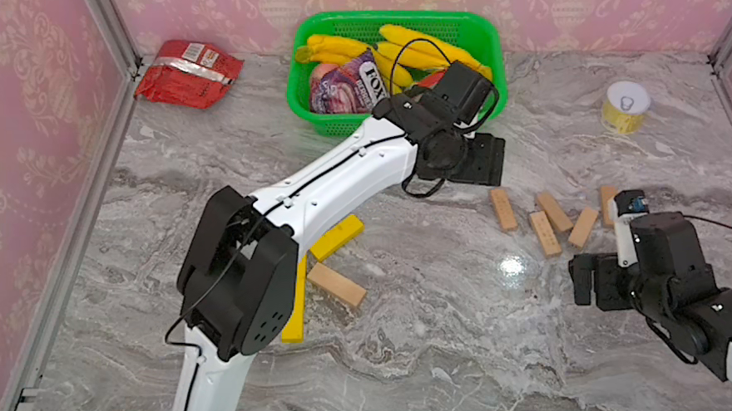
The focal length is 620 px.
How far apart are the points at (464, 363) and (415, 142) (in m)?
0.398
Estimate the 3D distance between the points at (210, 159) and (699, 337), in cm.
79.8
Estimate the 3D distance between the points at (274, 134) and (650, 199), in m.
0.656
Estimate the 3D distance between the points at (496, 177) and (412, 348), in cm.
27.9
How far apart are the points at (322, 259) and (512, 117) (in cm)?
44.0
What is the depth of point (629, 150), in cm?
109.0
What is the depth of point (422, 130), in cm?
64.4
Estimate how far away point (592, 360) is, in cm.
85.9
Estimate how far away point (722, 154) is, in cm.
108.9
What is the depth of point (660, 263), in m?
0.664
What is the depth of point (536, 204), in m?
1.017
